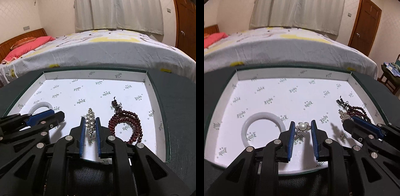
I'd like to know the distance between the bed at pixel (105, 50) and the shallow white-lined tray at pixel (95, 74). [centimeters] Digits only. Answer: 18.8
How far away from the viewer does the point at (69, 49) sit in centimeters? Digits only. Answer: 39.8
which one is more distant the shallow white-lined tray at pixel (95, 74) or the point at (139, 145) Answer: shallow white-lined tray at pixel (95, 74)
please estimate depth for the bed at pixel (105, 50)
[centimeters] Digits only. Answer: 36.3
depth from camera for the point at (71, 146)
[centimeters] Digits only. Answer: 6.8
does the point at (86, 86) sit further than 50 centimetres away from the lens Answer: no
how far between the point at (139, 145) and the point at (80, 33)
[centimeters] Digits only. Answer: 155.6
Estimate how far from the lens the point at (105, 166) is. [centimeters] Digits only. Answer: 10.4
